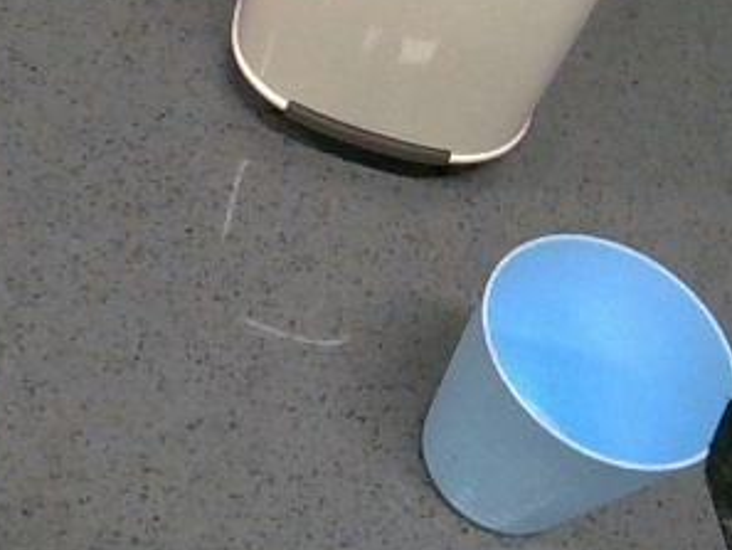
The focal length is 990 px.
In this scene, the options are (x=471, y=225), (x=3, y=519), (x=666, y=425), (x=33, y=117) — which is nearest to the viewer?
(x=3, y=519)

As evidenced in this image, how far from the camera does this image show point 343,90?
0.392 m

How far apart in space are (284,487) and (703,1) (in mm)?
395

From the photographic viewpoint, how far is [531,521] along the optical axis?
32.7cm

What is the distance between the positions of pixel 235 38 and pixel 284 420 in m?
0.170

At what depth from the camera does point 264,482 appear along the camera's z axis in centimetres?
32.9

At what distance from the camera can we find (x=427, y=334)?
0.386 metres

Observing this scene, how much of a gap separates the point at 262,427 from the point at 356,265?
0.085 meters

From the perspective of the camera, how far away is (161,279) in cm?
36.2

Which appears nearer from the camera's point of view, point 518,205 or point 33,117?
point 33,117

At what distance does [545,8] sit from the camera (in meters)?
0.361

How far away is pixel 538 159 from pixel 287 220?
5.12 inches

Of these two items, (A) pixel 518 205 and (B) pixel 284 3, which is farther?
(A) pixel 518 205

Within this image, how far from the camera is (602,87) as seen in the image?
19.90 inches

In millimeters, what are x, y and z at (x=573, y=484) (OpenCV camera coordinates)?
(57, 59, 293)

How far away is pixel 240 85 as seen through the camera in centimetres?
43.6

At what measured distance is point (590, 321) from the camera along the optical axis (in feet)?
1.128

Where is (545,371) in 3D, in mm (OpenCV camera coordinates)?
(62, 34, 363)

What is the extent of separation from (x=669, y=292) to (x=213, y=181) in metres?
0.177

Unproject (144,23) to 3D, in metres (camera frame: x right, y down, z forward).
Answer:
(-0.102, -0.116, 0.441)

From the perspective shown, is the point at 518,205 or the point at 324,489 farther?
the point at 518,205

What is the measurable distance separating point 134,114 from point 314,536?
0.191 m

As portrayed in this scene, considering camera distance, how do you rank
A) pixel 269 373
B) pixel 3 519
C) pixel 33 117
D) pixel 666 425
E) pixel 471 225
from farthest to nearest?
pixel 471 225 > pixel 33 117 > pixel 269 373 > pixel 666 425 > pixel 3 519
